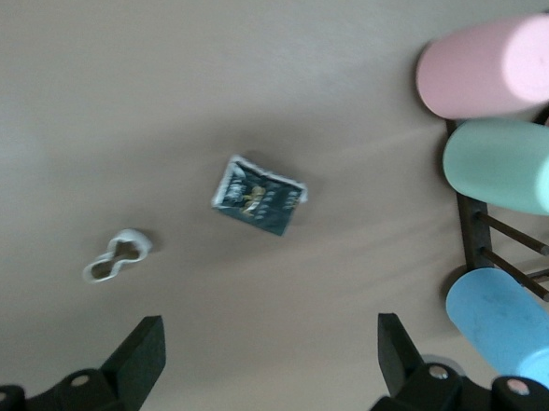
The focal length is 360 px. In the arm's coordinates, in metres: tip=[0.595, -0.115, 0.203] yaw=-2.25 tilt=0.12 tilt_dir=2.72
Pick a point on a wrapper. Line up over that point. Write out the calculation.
Wrapper: pixel (258, 194)
Spot straight below the gripper: (276, 206)
Error right in the image ~ -0.017 m
Error up in the image ~ 0.012 m
Image right, in the arm's axes = (cos(yaw), sin(yaw)) = (cos(-2.25), sin(-2.25)) = (-0.628, -0.778)
Image up, in the arm's axes = (-sin(yaw), cos(yaw)) = (0.778, -0.628)
Move = error right * image right + error up * image up = -0.017 * (-0.628, -0.778) + 0.012 * (0.778, -0.628) = (0.020, 0.006) m
New position = tip + move = (0.595, -0.115) + (0.020, 0.006) = (0.615, -0.109) m
Distance to move = sqrt(0.020**2 + 0.006**2) = 0.021 m
Lined up already (within 0.02 m)? 0.021 >= 0.02, so no
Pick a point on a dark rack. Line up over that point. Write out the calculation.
Dark rack: pixel (473, 234)
Spot straight below the gripper: (276, 206)
Error right in the image ~ 0.199 m
Error up in the image ~ -0.035 m
Image right, in the arm's axes = (cos(yaw), sin(yaw)) = (cos(-2.25), sin(-2.25)) = (-0.628, -0.778)
Image up, in the arm's axes = (-sin(yaw), cos(yaw)) = (0.778, -0.628)
Move = error right * image right + error up * image up = 0.199 * (-0.628, -0.778) + (-0.035) * (0.778, -0.628) = (-0.152, -0.133) m
New position = tip + move = (0.595, -0.115) + (-0.152, -0.133) = (0.443, -0.248) m
Distance to move = sqrt((-0.152)**2 + (-0.133)**2) = 0.202 m
Lined up already (within 0.02 m)? 0.202 >= 0.02, so no
